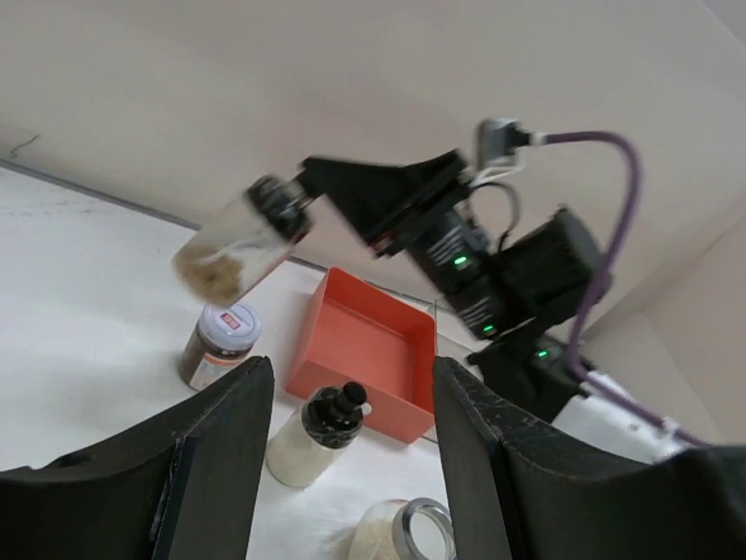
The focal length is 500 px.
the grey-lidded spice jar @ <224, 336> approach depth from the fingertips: 202 millimeters
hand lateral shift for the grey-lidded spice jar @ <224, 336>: left 134 millimeters
